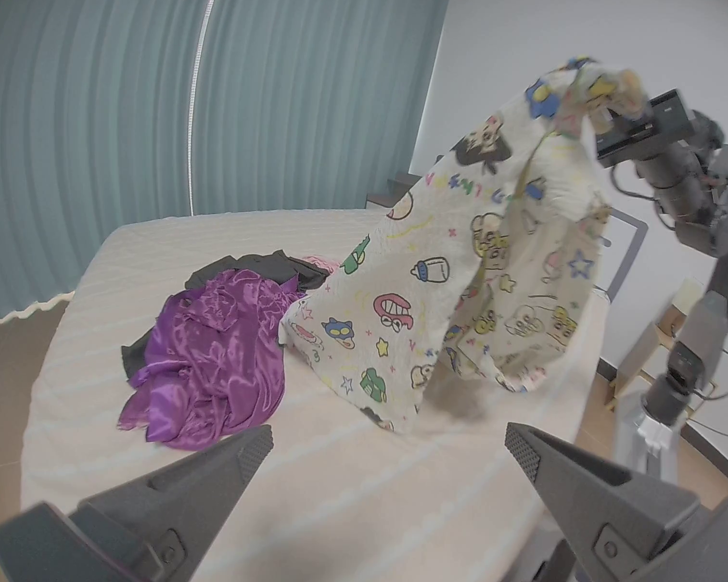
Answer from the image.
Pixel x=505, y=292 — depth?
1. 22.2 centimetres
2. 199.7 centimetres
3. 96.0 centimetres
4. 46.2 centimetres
1
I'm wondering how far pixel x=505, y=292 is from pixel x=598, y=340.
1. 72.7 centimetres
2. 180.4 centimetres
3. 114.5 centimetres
1
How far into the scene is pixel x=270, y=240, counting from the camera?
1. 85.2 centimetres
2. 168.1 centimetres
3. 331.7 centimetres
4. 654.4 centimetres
1
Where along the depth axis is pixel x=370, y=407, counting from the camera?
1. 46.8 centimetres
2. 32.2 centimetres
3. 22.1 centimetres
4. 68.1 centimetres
2
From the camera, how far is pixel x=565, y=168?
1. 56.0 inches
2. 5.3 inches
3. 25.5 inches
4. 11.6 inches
2
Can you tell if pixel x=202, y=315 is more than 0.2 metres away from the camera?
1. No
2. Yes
2
